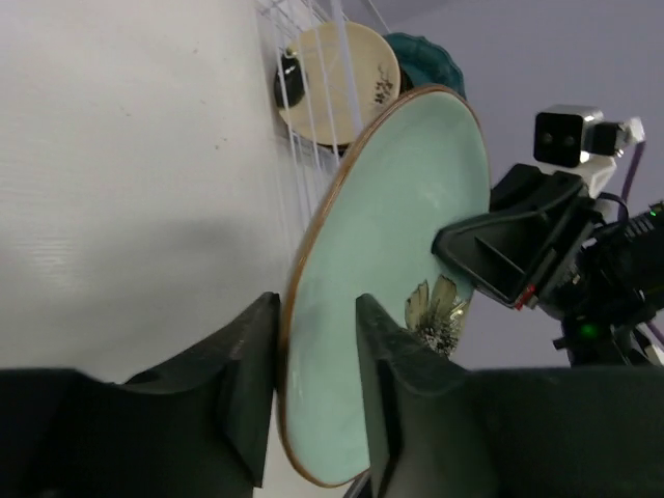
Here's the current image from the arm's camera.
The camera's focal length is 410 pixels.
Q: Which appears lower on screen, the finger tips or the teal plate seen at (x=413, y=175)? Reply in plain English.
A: In the image, the finger tips appear lower than the teal plate seen at (x=413, y=175).
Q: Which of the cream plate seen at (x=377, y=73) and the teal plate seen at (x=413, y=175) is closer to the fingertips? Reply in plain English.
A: The teal plate sits closer.
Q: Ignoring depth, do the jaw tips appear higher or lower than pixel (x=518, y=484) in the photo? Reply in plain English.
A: The jaw tips are higher in the photo.
